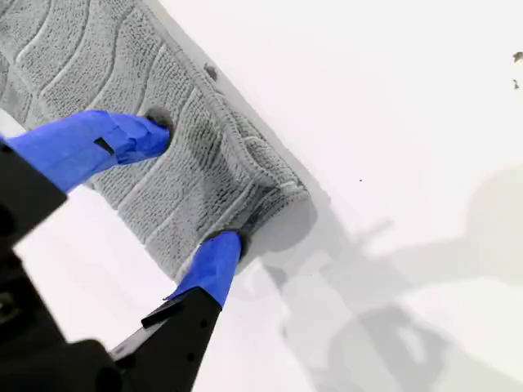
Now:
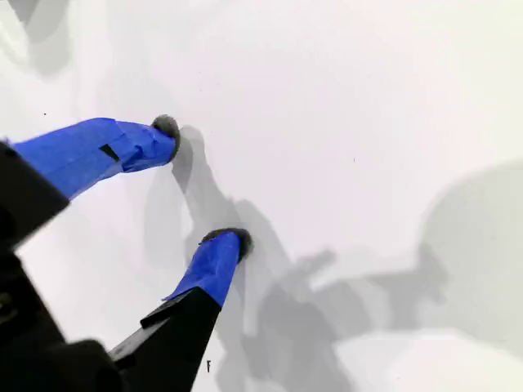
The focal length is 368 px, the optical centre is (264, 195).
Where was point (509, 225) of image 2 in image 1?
out of view
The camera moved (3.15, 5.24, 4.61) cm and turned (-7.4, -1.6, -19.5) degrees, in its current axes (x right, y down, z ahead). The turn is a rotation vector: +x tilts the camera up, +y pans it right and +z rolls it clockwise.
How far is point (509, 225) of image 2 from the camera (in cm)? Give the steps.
Match in image 1: out of view, so can't triangulate
Depth: about 9.9 cm
